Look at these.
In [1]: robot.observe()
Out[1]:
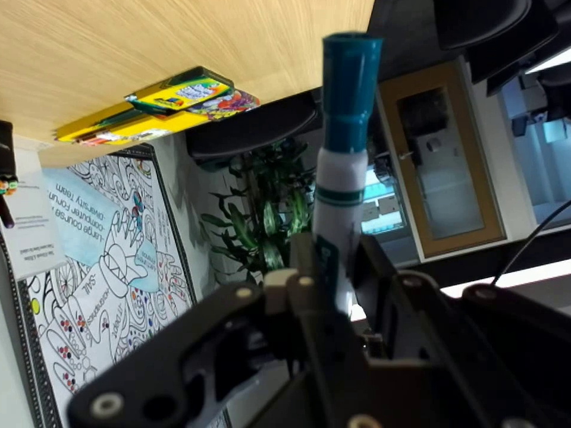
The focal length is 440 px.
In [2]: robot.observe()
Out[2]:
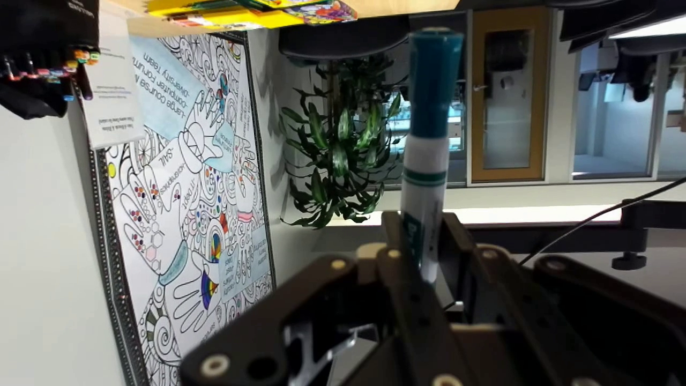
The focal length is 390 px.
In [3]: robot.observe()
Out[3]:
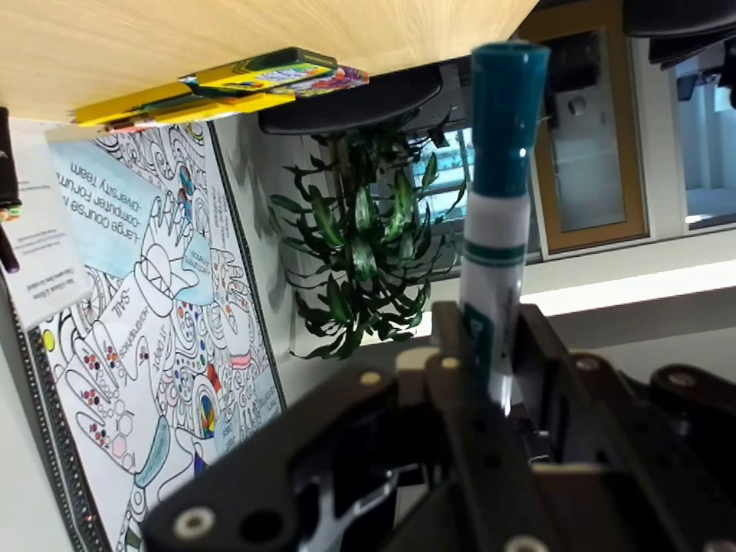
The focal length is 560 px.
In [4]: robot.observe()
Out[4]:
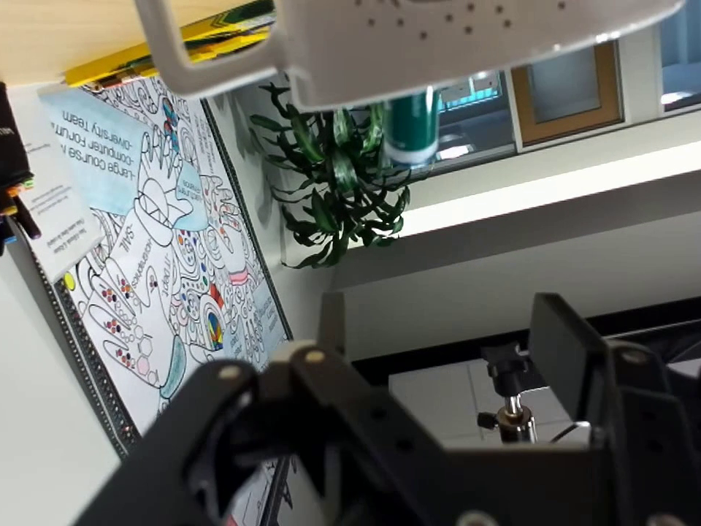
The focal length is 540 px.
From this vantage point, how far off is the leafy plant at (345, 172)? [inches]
94.7 in
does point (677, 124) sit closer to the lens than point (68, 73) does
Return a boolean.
False
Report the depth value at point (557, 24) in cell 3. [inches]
178.8 in
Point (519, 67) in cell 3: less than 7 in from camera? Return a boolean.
True
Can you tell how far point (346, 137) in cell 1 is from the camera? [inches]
5.3 in
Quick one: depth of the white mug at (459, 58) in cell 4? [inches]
4.5 in
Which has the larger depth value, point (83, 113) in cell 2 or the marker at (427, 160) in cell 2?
Point (83, 113) in cell 2
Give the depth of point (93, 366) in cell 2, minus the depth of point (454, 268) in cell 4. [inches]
-89.4 in
